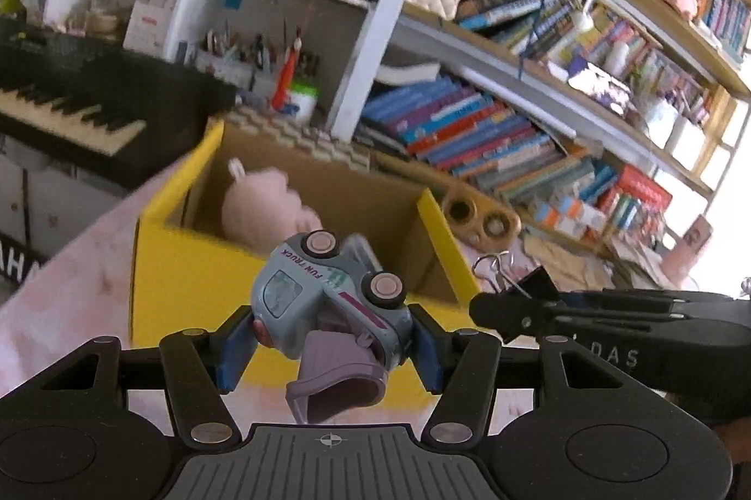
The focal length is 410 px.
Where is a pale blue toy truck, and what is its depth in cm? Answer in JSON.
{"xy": [326, 303], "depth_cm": 12.5}
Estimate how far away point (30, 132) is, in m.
0.469
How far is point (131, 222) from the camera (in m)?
0.389
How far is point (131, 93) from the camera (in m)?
0.608
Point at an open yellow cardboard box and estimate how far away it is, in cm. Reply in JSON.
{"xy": [184, 275], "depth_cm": 23.2}
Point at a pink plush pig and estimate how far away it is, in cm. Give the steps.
Position in the image: (258, 207)
Edges: (223, 200), (321, 225)
Size in the image = √((321 - 223)² + (225 - 200)²) = 101 px
Real size ≈ 9.7 cm
Distance from the camera = focal length · real size / size in the image = 410 · 9.7 / 101 = 39.4 cm
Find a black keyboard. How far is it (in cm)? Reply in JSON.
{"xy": [31, 84], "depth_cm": 55.2}
